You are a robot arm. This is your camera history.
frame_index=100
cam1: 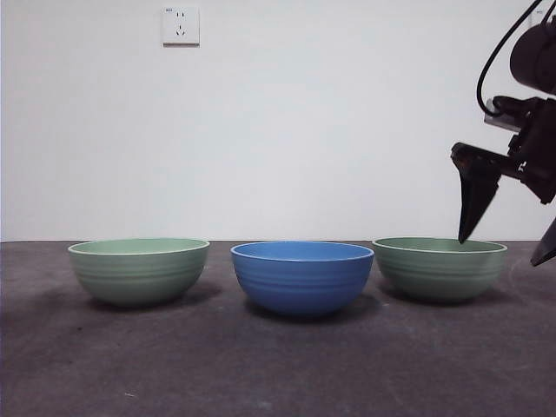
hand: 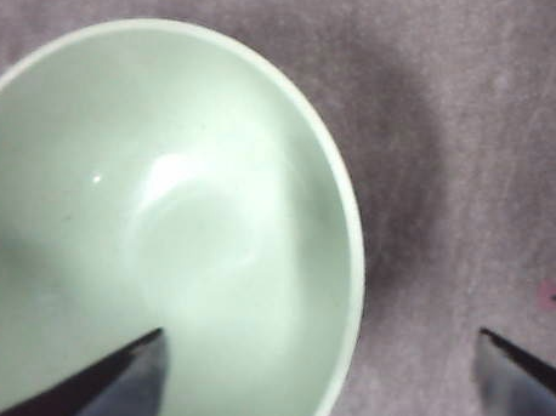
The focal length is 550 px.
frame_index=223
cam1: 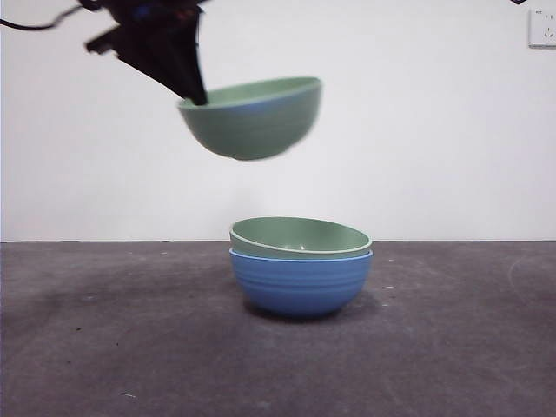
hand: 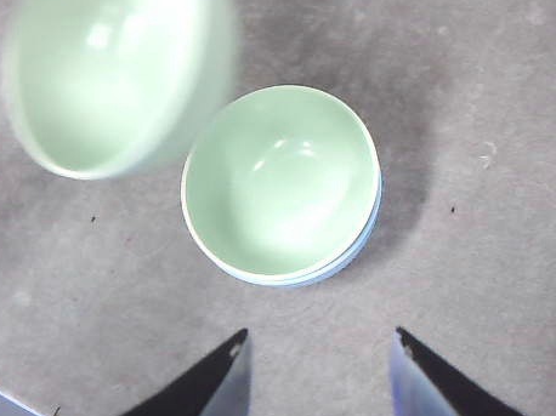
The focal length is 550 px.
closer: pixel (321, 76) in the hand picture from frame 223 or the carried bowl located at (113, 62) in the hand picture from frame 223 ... the carried bowl located at (113, 62) in the hand picture from frame 223
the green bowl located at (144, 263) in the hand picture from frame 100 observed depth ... 21.2 cm
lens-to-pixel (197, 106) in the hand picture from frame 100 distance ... 18.2 cm
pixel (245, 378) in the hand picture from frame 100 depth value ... 18.0 cm
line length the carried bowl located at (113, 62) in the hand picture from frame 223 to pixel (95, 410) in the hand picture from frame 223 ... 25.0 cm
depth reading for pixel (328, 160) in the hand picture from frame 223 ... 42.1 cm
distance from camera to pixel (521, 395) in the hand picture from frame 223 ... 32.9 cm
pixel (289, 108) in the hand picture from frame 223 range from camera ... 39.9 cm
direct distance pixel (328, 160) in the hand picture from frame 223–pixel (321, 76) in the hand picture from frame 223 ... 10.2 cm
